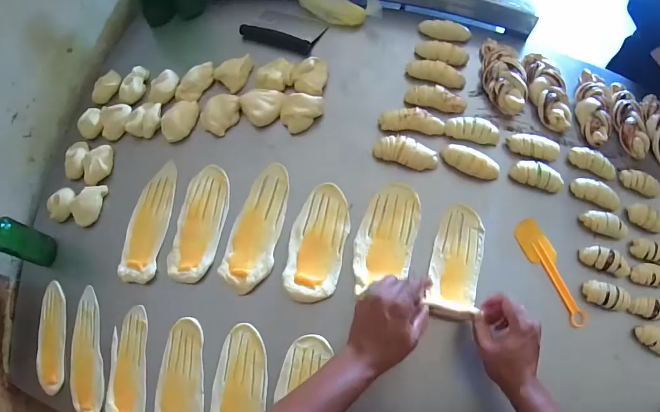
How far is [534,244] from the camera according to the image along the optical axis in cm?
53.4

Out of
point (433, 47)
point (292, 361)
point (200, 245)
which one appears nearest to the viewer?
point (292, 361)

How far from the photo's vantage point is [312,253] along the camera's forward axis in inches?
21.96

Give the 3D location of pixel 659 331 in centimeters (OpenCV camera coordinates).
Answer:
(54.5, 19.1, 44.7)

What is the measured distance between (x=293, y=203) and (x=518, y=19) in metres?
0.58

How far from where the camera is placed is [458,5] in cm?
72.8

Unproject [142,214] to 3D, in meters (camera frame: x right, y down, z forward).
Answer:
(-0.323, 0.001, 0.611)

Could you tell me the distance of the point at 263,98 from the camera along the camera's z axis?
64.2cm

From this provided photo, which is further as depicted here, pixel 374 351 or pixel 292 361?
pixel 292 361

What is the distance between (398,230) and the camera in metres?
0.57

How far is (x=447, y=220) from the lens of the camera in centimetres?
56.6

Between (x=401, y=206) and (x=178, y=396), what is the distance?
447 millimetres

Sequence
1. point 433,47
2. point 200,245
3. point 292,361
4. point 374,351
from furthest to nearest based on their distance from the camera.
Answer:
point 433,47
point 200,245
point 292,361
point 374,351

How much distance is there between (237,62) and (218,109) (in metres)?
0.10

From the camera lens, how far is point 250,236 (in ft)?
1.90

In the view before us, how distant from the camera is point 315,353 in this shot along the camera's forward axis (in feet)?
1.67

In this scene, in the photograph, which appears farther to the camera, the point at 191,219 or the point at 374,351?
the point at 191,219

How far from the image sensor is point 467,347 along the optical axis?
53.0cm

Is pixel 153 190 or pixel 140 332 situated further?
pixel 153 190

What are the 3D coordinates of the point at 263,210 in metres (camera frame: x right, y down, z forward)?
(-0.103, 0.004, 0.595)

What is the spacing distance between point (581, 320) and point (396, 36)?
628 mm

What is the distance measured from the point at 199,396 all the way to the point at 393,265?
348 mm

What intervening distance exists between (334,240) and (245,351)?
0.21 m
